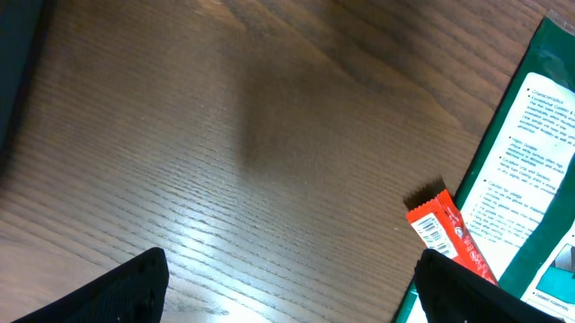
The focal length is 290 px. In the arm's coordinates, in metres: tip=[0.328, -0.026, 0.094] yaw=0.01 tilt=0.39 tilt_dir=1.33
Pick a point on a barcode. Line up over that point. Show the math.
Barcode: pixel (429, 230)
Going straight down, the gripper lands at: (272, 199)
Gap right in the image ≈ 0.104 m
Gap up in the image ≈ -0.018 m
Image right, in the arm's axes = (cos(yaw), sin(yaw)) = (cos(0.01), sin(0.01)) = (1.000, 0.010)
Image up, in the arm's axes = (-sin(yaw), cos(yaw)) = (-0.010, 1.000)
Move = gap right × image right + gap up × image up = 0.104 × (1.000, 0.010) + (-0.018) × (-0.010, 1.000) = (0.104, -0.017) m
Goal = tip + move = (0.328, -0.026) + (0.104, -0.017) = (0.432, -0.043) m
Length of the move = √(0.104² + (-0.017)²) = 0.105 m
Lined up before the move (within 0.02 m)? 0.105 ≥ 0.02, so no
